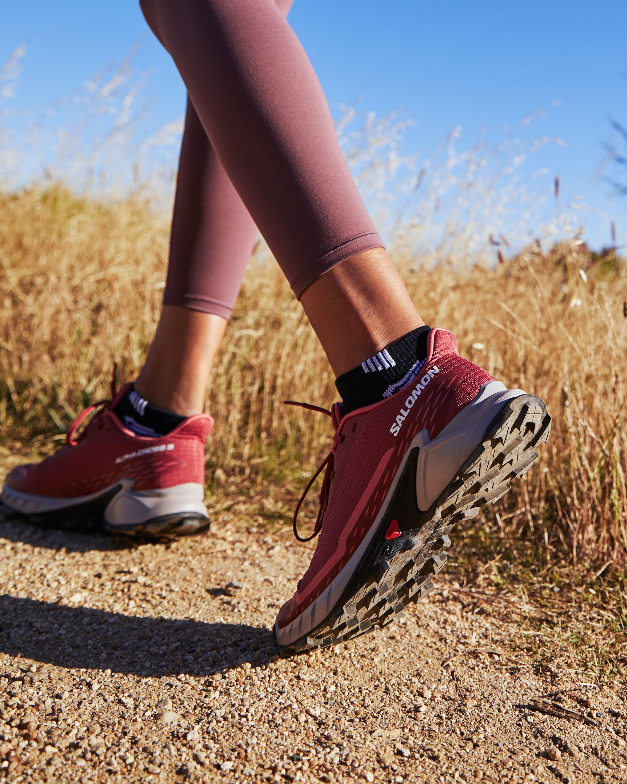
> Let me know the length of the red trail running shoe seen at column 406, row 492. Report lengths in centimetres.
24.6 centimetres
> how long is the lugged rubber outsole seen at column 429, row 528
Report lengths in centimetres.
25.6 centimetres
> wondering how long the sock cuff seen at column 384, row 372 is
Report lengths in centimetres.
8.6 centimetres
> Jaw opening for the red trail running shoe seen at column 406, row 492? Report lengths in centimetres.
10.5 centimetres
